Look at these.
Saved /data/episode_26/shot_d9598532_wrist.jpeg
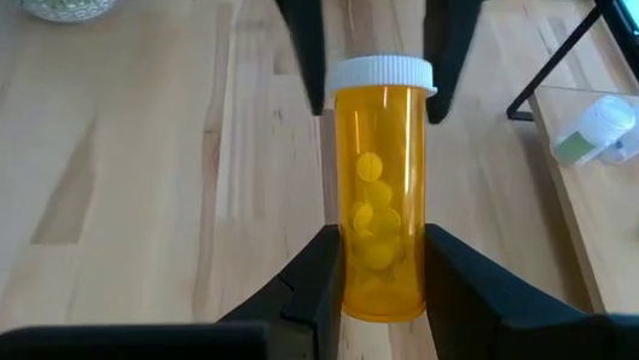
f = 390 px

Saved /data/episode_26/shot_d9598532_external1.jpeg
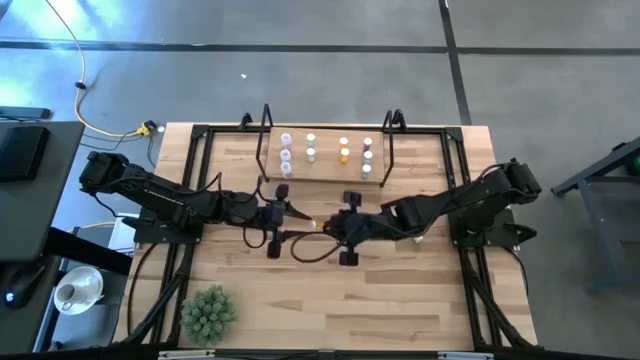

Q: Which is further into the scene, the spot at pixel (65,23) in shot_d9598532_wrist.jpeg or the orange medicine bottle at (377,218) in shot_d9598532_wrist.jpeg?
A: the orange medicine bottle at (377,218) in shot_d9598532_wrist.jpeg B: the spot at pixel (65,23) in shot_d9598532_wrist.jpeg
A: B: the spot at pixel (65,23) in shot_d9598532_wrist.jpeg
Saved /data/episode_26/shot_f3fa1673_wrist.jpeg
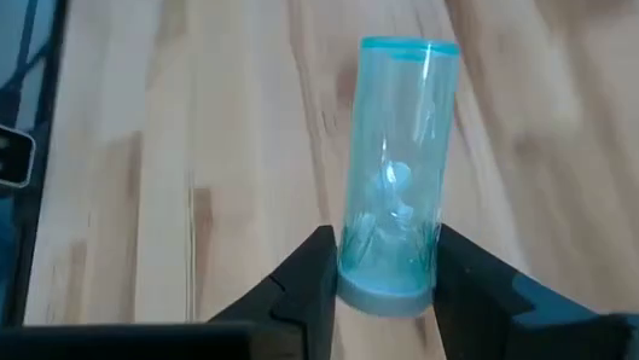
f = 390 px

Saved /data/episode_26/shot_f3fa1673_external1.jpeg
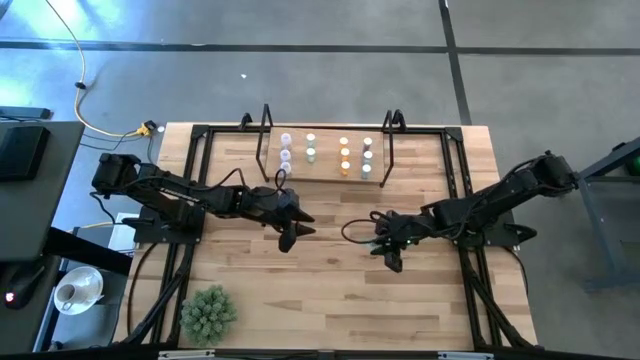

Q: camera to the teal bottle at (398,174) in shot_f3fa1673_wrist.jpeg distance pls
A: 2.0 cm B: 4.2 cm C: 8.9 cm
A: C: 8.9 cm
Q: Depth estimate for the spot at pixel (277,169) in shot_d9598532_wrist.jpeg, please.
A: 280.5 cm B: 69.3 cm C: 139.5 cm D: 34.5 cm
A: D: 34.5 cm
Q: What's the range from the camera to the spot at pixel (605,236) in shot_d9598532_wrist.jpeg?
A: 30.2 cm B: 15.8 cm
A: A: 30.2 cm
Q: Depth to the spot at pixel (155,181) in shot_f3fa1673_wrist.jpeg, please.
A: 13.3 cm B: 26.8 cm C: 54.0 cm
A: B: 26.8 cm
